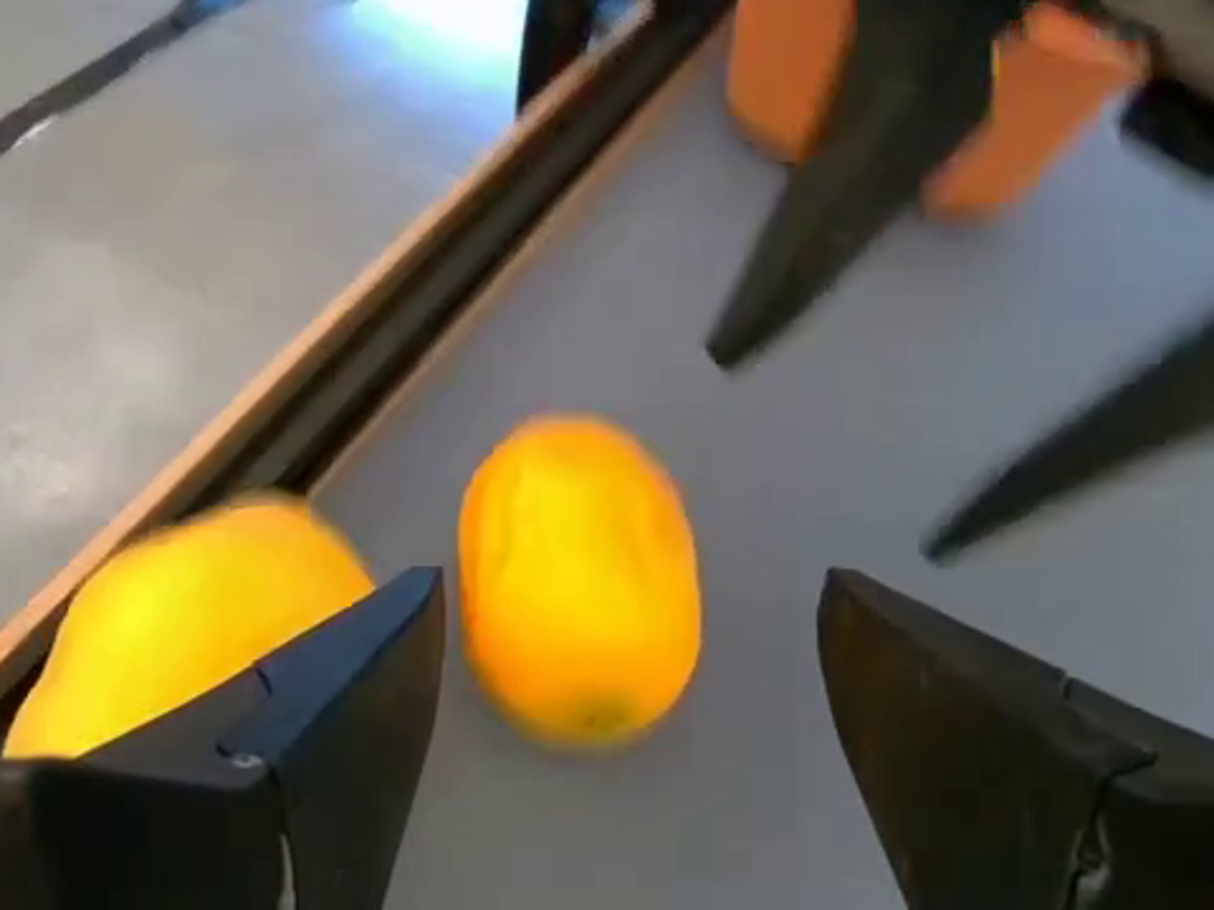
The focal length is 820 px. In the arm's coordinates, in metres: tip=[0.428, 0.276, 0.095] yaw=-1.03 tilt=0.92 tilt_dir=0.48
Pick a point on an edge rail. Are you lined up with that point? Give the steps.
Edge rail: pixel (160, 489)
Where the gripper would land if it went straight down: (576, 754)
Gap right in the image ~ -0.104 m
Gap up in the image ~ 0.061 m
Image right, in the arm's axes = (cos(yaw), sin(yaw)) = (cos(-1.03), sin(-1.03)) = (0.515, -0.857)
Image up, in the arm's axes = (-sin(yaw), cos(yaw)) = (0.857, 0.515)
Move = gap right * image right + gap up * image up = -0.104 * (0.515, -0.857) + 0.061 * (0.857, 0.515) = (-0.001, 0.121) m
Goal = tip + move = (0.428, 0.276) + (-0.001, 0.121) = (0.427, 0.397) m
Distance to move = sqrt((-0.001)**2 + 0.121**2) = 0.121 m
Lined up (within 0.02 m)? 0.121 >= 0.02, so no
